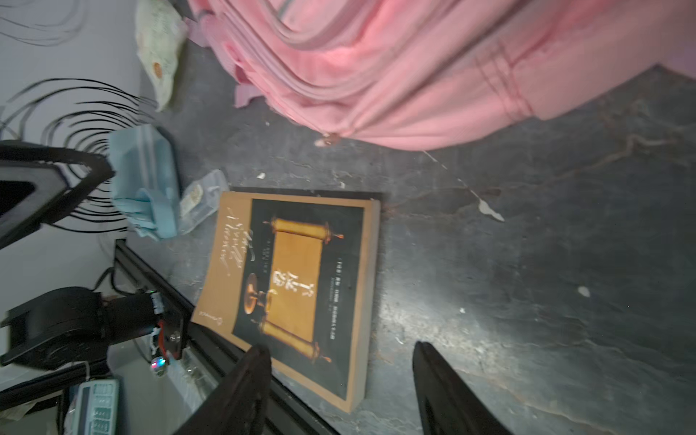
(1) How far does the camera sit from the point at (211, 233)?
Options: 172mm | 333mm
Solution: 333mm
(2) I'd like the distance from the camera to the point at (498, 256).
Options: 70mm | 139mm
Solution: 139mm
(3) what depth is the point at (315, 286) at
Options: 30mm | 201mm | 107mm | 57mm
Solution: 201mm
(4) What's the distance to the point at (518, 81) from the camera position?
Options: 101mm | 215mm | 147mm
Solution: 101mm
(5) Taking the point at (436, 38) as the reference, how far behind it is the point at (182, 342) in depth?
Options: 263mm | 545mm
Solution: 263mm
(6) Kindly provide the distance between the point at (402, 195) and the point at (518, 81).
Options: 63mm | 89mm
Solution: 89mm
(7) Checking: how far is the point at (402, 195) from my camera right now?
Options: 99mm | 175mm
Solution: 175mm
